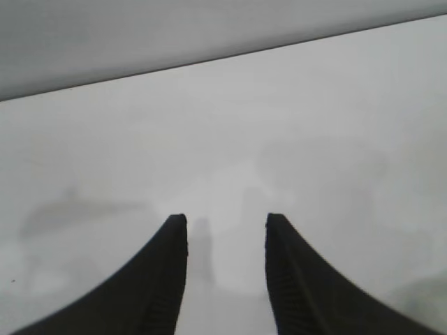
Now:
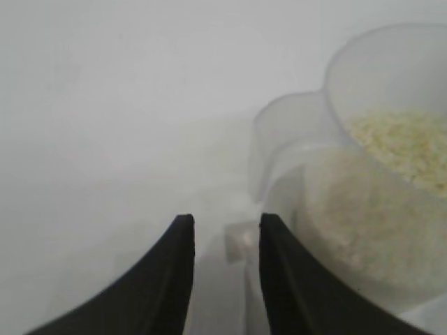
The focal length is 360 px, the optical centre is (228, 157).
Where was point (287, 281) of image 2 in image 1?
on the gripper
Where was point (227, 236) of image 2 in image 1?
out of view
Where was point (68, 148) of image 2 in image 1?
out of view
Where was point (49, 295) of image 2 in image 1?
out of view
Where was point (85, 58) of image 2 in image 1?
out of view
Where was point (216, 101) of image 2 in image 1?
out of view
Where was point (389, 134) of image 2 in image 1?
out of view
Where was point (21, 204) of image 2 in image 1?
out of view
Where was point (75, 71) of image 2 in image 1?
out of view
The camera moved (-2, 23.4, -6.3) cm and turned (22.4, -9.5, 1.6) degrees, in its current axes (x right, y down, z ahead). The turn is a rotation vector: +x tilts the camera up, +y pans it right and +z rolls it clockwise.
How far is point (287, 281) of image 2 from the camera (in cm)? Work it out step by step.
Match in image 1: it moves with the camera, so can't triangulate
Depth ≈ 8.0 cm
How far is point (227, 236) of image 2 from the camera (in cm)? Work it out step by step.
Match in image 1: out of view, so can't triangulate
Depth ≈ 15.5 cm
